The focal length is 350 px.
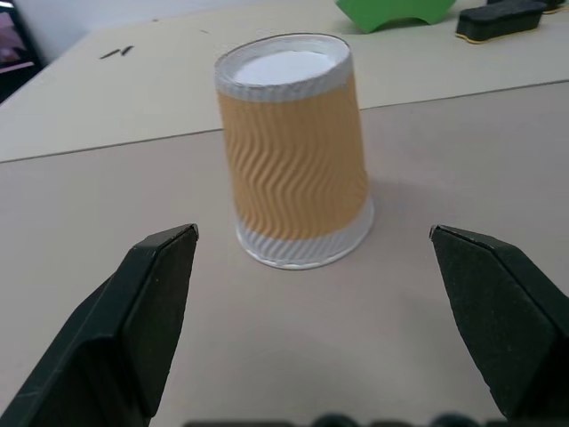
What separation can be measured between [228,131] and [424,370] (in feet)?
0.38

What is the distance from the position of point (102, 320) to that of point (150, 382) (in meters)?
0.02

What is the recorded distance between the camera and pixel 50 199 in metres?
0.24

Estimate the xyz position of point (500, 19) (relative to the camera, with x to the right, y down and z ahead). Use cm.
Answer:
(19.6, -18.0, 31.4)

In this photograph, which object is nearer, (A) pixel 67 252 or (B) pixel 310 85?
(B) pixel 310 85

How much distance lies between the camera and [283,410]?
116 millimetres

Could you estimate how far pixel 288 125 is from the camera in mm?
129

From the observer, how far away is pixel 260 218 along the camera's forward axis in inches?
6.25

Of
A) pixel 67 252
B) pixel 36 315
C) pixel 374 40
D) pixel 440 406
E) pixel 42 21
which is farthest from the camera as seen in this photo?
pixel 42 21

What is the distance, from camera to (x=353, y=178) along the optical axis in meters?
0.15

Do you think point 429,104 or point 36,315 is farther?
point 429,104

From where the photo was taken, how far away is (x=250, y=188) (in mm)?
153

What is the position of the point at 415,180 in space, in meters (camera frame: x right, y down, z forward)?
(0.073, -0.021, 0.196)

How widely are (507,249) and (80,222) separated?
0.22m

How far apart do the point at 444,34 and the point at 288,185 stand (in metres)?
0.32

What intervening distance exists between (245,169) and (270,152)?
0.055ft

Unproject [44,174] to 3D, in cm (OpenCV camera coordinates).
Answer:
(-18.4, -3.2, 26.5)

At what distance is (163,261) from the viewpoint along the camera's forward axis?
0.248ft

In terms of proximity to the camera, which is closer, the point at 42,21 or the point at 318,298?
the point at 318,298

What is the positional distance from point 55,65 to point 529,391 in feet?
2.04

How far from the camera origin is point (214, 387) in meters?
0.12

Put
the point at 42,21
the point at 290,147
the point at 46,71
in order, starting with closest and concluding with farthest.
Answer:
the point at 290,147 → the point at 46,71 → the point at 42,21

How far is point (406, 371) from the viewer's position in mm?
120
